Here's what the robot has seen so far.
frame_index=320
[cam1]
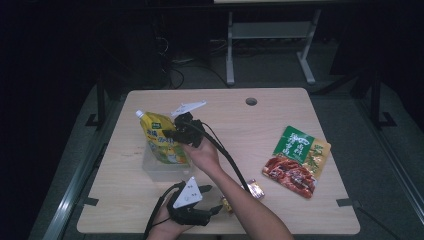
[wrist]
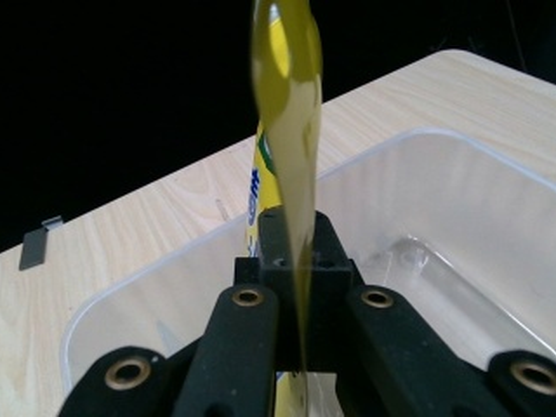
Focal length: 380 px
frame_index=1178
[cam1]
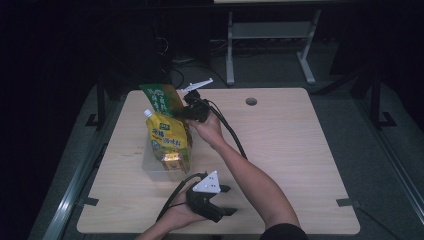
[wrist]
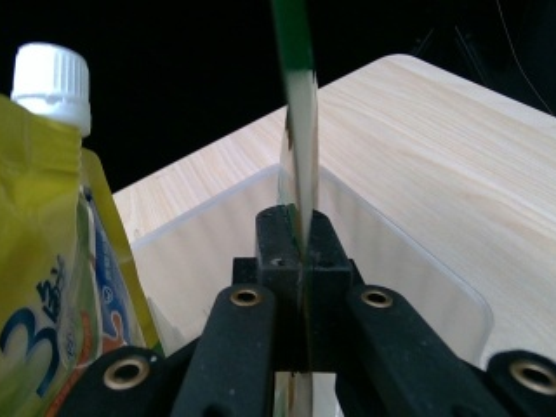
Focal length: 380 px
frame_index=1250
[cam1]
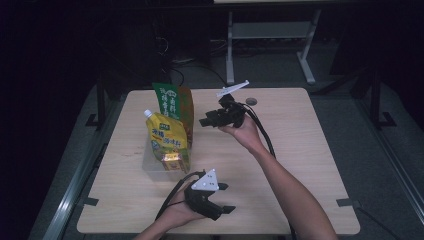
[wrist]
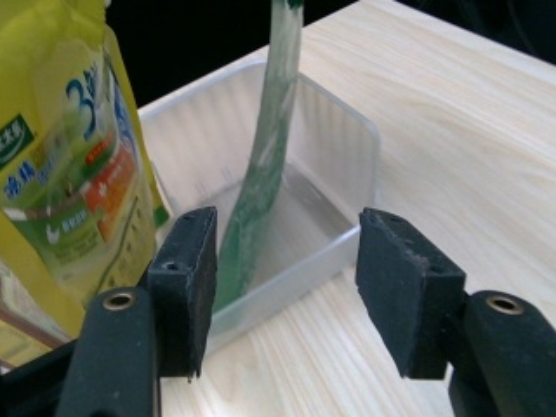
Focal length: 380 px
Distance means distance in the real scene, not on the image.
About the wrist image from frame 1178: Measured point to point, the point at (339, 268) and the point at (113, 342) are 9.6 cm apart.
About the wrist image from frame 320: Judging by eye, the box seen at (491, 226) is 22.8 cm from the camera.
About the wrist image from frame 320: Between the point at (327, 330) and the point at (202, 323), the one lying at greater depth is the point at (202, 323).
